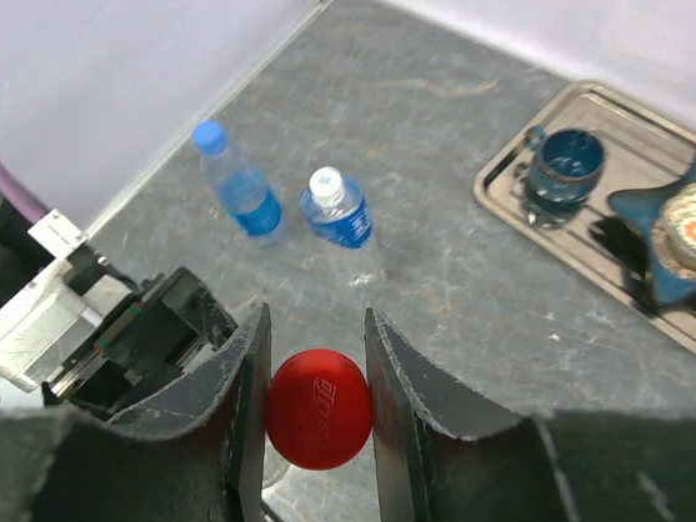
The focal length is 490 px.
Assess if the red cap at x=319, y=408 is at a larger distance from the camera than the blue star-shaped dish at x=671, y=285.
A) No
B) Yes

A

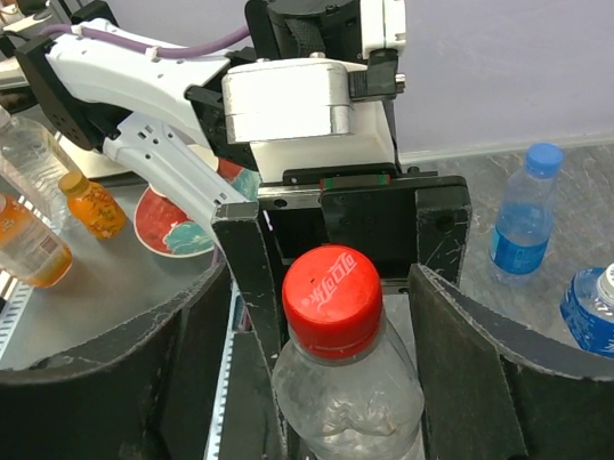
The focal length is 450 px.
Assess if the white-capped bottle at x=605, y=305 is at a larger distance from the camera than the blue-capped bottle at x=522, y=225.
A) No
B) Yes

A

